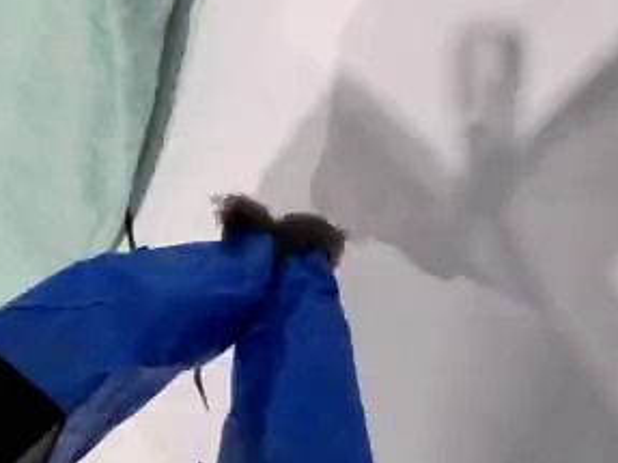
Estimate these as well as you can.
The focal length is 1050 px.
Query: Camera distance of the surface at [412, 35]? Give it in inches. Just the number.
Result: 7.0
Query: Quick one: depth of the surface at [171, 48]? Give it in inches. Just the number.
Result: 8.5
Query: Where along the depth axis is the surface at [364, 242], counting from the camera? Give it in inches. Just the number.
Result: 7.7
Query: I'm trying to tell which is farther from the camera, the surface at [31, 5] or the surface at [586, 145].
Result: surface at [31, 5]
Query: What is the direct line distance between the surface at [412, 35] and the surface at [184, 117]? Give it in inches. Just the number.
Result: 2.4
